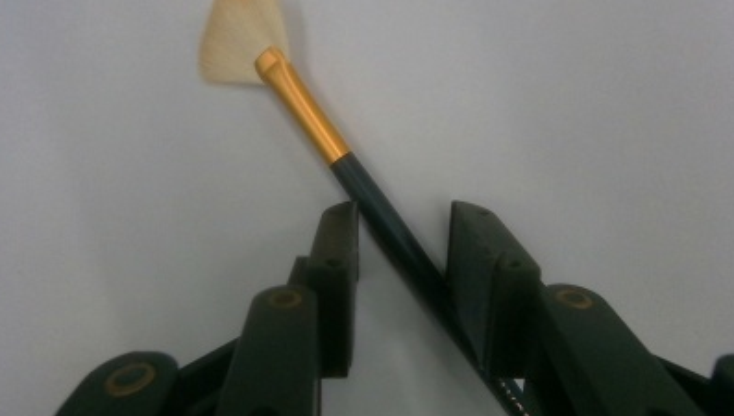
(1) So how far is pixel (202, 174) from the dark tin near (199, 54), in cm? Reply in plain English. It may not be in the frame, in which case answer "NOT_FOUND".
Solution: NOT_FOUND
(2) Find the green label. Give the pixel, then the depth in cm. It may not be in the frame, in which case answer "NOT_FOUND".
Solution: NOT_FOUND
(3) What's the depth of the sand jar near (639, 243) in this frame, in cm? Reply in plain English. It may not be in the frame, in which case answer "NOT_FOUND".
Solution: NOT_FOUND
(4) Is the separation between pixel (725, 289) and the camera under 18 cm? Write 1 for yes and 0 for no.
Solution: 1
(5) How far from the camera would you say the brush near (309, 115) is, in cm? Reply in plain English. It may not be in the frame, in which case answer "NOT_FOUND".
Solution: About 11.1 cm from the camera.
